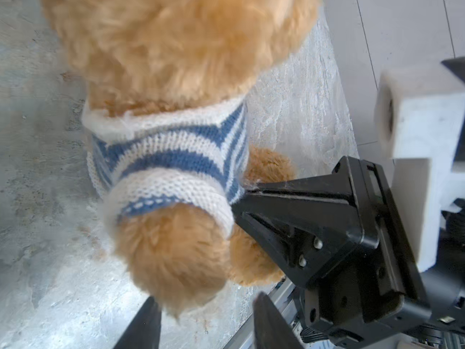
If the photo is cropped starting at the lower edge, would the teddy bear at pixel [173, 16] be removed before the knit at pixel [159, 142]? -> no
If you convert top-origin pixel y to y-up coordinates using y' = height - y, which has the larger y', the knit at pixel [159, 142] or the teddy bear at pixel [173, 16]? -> the teddy bear
